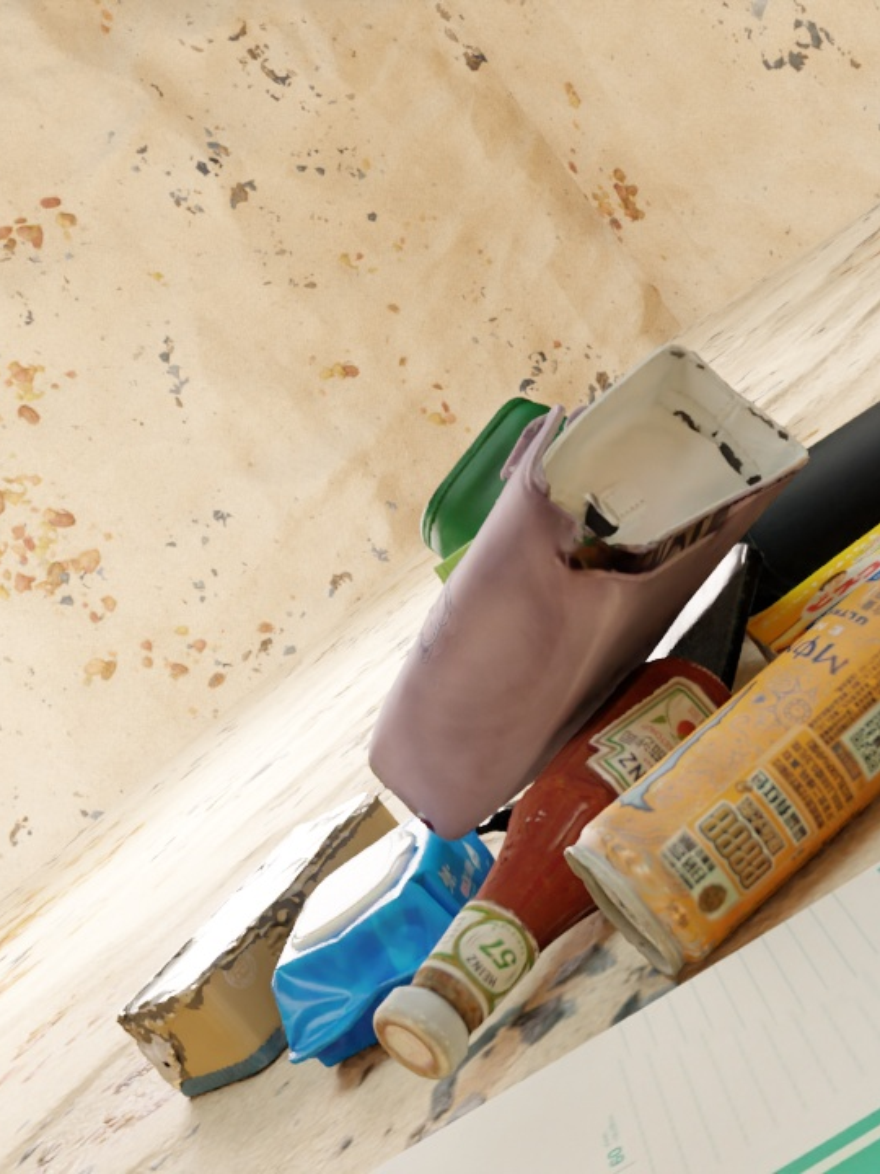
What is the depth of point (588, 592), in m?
0.609
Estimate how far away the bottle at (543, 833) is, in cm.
58.2
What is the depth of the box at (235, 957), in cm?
78.6
